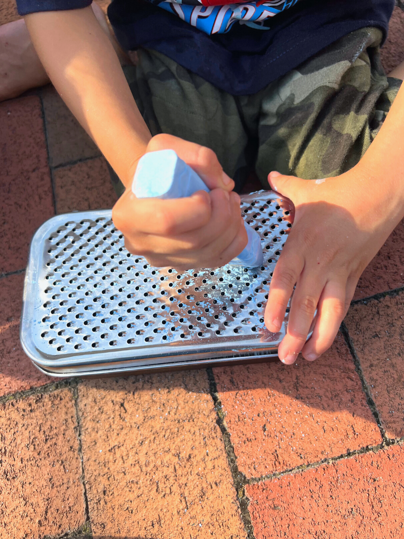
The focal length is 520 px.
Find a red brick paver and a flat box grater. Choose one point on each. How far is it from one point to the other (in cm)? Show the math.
Red brick paver: pixel (294, 412), depth ≈ 41.0 cm
Flat box grater: pixel (145, 301), depth ≈ 37.3 cm
Gap in the image plane ≈ 14.4 cm
Depth gap = 41.0 - 37.3 = 3.7 cm
Distance = sqrt(gap in the image plane^2 + depth gap^2) = sqrt(14.4^2 + 3.7^2) = 14.9 cm
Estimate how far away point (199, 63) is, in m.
0.413
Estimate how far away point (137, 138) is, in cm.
36.3
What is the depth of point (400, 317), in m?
0.433
